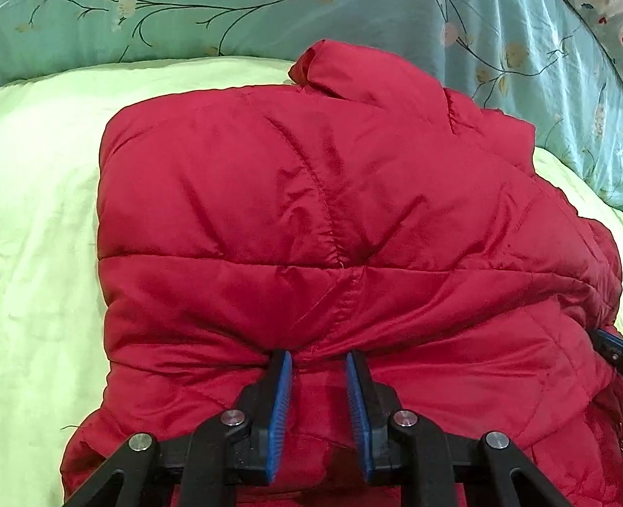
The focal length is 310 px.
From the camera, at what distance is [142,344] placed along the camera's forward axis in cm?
10.0

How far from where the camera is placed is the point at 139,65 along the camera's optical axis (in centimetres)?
23.0

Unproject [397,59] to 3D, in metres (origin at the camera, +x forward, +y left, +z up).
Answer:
(0.226, -0.074, 0.173)

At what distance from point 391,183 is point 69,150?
220 mm

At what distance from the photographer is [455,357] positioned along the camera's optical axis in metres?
0.12

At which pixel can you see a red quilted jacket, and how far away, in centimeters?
(331, 203), 11.5 centimeters

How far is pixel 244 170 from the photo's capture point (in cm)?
11.0

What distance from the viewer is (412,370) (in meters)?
0.12

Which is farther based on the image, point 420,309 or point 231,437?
point 420,309

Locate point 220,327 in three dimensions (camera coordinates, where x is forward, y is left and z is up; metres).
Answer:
(0.104, 0.032, -0.026)

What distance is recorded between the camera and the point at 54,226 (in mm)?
141

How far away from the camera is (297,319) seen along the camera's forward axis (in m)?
0.11

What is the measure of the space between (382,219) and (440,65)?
293 mm

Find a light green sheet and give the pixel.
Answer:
(7, 253)

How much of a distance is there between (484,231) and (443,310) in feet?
0.15

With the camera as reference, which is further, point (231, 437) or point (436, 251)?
point (436, 251)

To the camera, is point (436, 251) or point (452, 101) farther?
point (452, 101)

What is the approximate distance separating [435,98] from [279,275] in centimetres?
22.2

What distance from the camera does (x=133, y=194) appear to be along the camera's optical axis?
0.10 m

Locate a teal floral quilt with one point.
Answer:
(231, 4)
